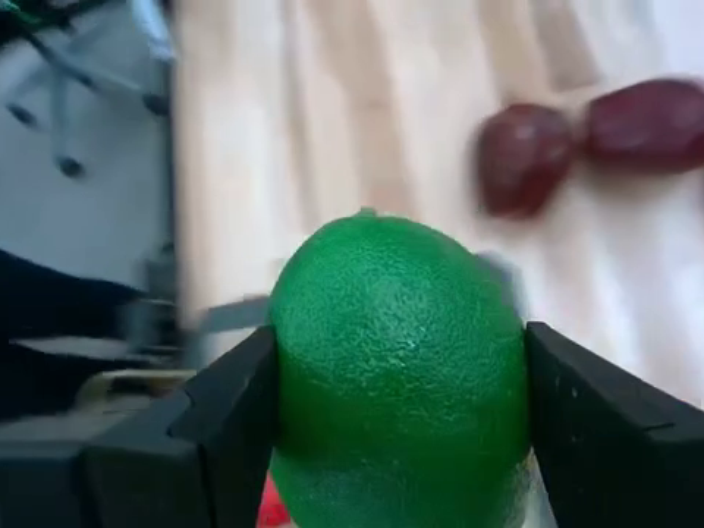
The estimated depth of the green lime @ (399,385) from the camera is 85 mm.
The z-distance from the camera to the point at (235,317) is 430 mm.
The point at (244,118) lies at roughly 485 mm from the camera.
